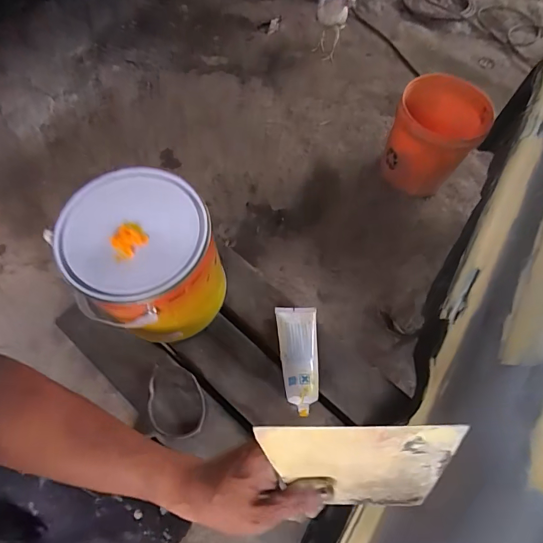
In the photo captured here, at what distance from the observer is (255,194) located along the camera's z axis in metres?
1.404

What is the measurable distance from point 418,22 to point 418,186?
1.352 meters

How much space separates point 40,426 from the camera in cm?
31.7

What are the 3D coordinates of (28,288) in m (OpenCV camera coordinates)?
(-0.785, 0.056, 1.219)

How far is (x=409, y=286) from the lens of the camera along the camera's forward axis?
1.248 meters

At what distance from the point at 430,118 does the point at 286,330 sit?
3.925 feet

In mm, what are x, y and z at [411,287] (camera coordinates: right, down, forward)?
(468, 54, 1247)

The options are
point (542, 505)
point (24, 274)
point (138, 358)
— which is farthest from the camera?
point (24, 274)

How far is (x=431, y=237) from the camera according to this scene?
132.4 cm

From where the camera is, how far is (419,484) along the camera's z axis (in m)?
0.277

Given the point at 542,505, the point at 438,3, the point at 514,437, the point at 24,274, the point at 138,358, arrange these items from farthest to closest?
the point at 438,3 → the point at 24,274 → the point at 138,358 → the point at 514,437 → the point at 542,505

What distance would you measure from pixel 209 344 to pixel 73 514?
276 millimetres

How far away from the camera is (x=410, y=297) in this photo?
123.8cm

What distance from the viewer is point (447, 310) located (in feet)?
1.550

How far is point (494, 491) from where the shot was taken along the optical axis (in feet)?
1.068

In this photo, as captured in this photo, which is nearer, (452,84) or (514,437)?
(514,437)

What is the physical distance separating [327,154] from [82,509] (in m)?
1.362

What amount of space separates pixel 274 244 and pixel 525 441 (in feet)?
3.343

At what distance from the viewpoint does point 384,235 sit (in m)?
1.332

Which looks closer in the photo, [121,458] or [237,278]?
[121,458]

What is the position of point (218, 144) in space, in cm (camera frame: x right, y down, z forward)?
(-20.3, -48.4, 144.5)

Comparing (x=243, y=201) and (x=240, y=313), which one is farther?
(x=243, y=201)

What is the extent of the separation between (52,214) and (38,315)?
0.334 meters
